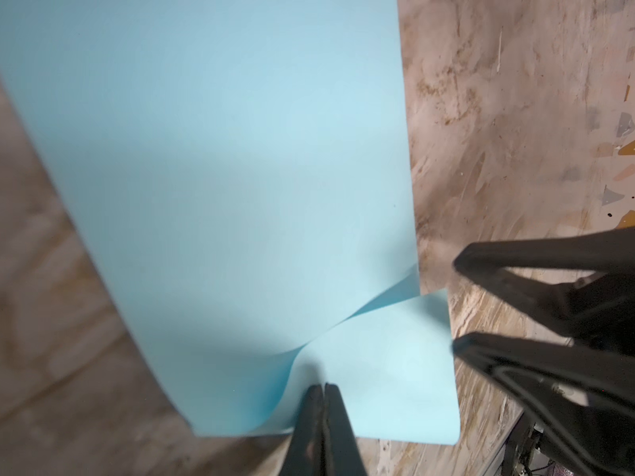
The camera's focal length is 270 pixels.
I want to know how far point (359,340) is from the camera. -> 102 millimetres.
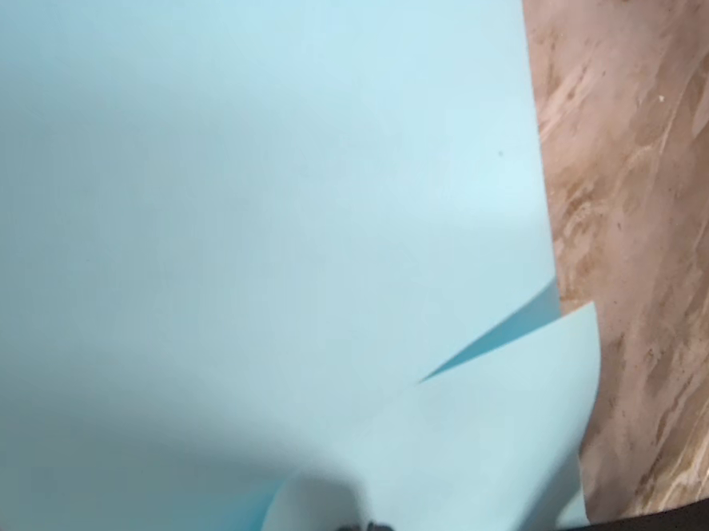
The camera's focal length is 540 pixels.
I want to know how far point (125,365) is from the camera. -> 70 millimetres.
